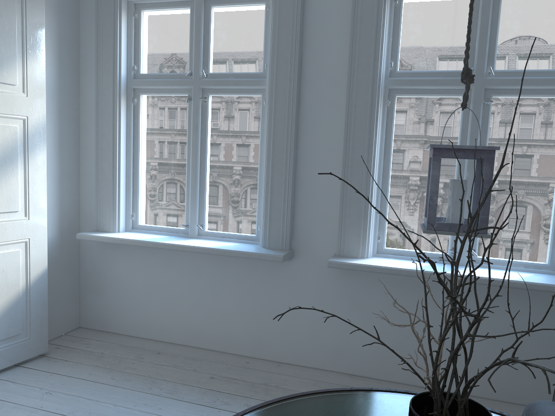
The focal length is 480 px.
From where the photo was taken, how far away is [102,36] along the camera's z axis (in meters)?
3.22

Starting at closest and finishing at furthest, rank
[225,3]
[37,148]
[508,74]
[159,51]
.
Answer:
1. [508,74]
2. [37,148]
3. [225,3]
4. [159,51]

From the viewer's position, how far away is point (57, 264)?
3.32 meters

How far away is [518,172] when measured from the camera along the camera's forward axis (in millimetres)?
2673

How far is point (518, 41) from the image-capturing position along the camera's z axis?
261cm

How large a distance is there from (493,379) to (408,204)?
3.64 ft

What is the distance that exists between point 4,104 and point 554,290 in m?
3.07

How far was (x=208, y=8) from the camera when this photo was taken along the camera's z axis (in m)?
3.10

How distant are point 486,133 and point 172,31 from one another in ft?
6.86

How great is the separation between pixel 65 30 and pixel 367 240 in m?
2.43

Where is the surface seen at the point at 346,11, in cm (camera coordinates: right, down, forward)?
(40, -119, 279)

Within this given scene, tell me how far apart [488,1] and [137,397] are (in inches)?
112

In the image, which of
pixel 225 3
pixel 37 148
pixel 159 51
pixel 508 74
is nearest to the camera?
pixel 508 74

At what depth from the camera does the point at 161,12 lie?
10.6 ft

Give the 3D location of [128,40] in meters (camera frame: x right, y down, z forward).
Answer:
(-1.01, -1.20, 3.26)

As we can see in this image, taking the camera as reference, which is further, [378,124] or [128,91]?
[128,91]

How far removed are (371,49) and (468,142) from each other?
75 cm

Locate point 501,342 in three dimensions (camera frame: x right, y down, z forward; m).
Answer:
(1.26, 0.71, 2.71)

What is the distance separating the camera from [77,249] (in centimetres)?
350

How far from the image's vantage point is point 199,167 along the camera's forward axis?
10.5 feet

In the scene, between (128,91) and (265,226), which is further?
(128,91)

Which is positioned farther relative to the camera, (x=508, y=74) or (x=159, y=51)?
(x=159, y=51)

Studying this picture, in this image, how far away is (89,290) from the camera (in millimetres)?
3531
